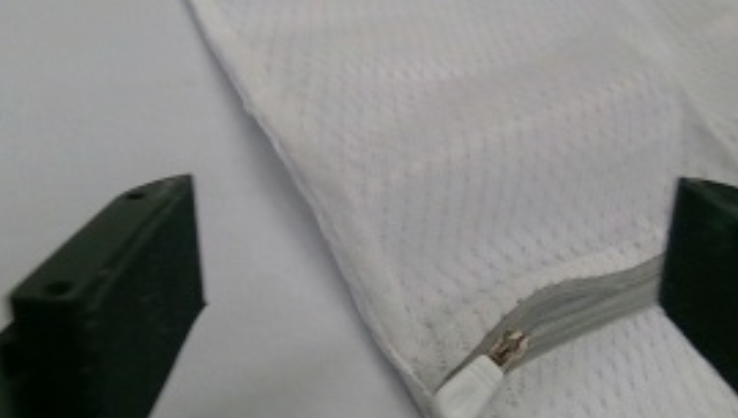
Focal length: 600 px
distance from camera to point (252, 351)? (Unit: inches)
Close to 6.2 in.
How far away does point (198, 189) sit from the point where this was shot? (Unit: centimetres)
18.3 cm from the camera.
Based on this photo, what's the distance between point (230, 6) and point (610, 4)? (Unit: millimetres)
Close to 216 mm.
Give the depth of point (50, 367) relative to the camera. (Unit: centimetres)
Roughly 6.4 cm from the viewpoint.
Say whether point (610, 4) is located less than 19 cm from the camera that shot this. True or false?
false
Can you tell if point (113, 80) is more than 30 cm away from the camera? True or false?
false
